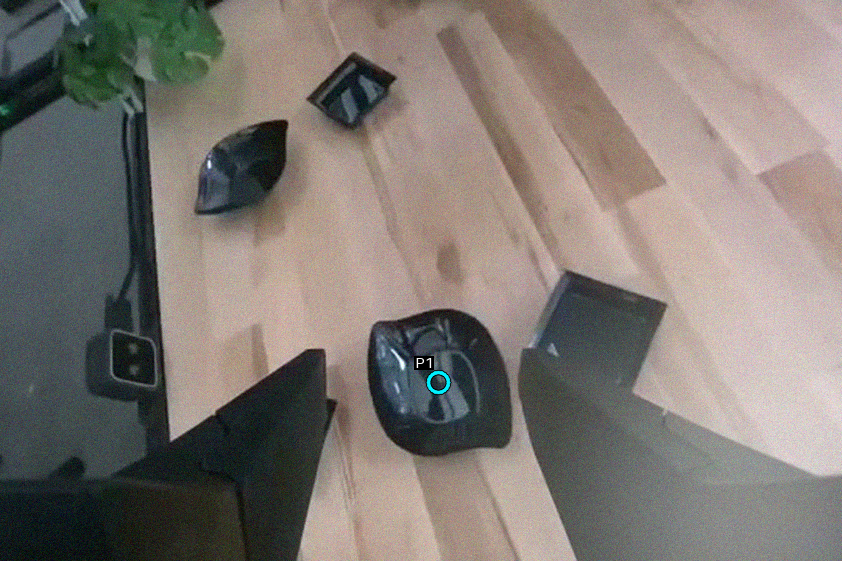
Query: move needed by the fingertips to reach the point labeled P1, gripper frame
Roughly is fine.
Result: Roughly 1 inch to the right, 4 inches down and 7 inches forward.
